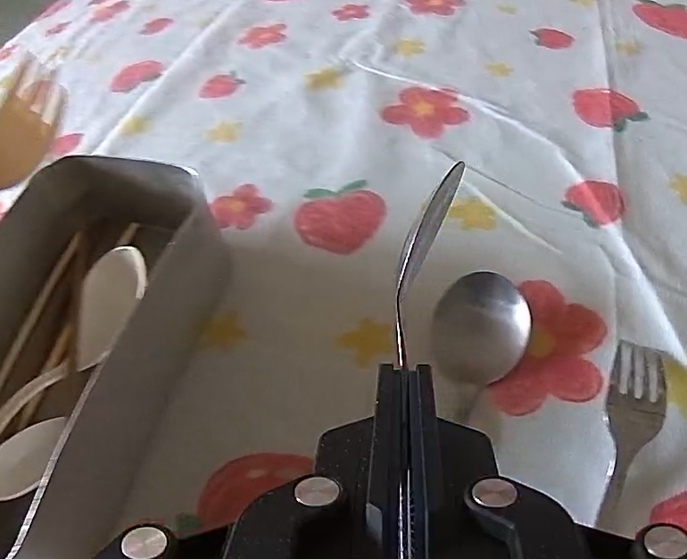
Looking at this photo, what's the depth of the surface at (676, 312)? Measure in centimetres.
Approx. 23.1 centimetres.
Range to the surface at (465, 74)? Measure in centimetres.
Approx. 36.8 centimetres.
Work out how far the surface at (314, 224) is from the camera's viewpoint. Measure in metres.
Approx. 0.297 metres.
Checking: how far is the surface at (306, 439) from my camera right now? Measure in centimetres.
Approx. 22.4 centimetres.
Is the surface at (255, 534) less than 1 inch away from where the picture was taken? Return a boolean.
False
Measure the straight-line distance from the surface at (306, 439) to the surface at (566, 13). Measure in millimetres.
Approx. 412 millimetres.
